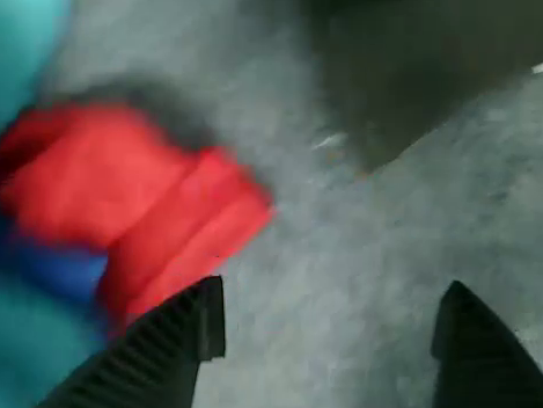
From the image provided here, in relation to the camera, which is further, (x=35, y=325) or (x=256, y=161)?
(x=256, y=161)

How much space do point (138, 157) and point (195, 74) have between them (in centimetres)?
3.8

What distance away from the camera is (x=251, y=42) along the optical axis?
0.634ft

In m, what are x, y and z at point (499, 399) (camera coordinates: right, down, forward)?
(0.039, 0.033, 0.091)

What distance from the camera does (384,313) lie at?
0.728 feet

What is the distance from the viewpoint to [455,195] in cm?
20.8

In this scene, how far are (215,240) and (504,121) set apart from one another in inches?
4.68

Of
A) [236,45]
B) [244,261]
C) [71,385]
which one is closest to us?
[71,385]

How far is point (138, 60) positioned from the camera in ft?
0.640

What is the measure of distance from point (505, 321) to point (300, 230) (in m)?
0.094

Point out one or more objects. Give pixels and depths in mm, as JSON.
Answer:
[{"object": "red shirt", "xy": [118, 203], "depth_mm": 184}]

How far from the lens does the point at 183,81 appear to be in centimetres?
19.7

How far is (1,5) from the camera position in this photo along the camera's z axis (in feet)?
0.580

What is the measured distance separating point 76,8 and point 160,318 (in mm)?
134

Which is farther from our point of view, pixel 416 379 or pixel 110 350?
pixel 416 379

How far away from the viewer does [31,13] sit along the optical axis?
0.588 ft

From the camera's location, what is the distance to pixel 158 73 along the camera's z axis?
0.196 m

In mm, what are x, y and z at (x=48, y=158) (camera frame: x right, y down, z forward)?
(-78, -16, 181)
